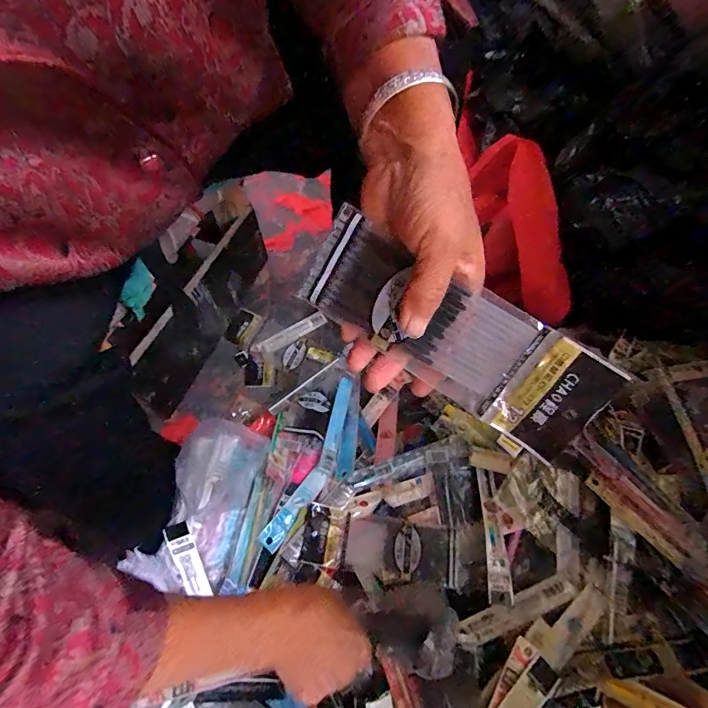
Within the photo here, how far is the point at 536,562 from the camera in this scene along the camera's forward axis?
0.44 m

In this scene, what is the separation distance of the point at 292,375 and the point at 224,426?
170mm

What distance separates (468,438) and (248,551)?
293mm

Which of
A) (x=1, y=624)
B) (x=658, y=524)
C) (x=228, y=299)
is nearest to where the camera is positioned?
(x=1, y=624)

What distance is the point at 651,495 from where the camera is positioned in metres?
0.44

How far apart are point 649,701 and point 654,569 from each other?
0.377ft

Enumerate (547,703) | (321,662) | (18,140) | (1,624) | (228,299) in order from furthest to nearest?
(228,299)
(547,703)
(321,662)
(1,624)
(18,140)

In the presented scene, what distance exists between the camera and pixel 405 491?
1.614 ft

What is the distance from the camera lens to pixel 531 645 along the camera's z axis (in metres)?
0.38

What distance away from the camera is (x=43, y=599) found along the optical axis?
207 millimetres

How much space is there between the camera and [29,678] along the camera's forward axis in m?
0.19

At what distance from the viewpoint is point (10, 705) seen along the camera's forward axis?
0.19 meters

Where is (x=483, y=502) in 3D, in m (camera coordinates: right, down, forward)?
(0.155, 0.176, 0.468)

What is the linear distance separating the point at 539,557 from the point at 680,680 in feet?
0.47

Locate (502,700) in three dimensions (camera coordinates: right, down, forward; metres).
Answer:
(0.138, 0.323, 0.367)

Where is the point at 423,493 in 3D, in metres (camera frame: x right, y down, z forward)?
(0.087, 0.174, 0.491)

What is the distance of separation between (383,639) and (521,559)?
6.87 inches

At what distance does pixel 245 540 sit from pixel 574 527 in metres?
0.36

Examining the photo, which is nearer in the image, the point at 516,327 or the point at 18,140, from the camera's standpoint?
the point at 18,140

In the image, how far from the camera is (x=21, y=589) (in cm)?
20.4

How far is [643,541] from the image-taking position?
0.42 meters

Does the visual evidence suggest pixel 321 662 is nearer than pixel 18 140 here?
No

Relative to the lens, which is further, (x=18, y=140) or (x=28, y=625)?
(x=28, y=625)
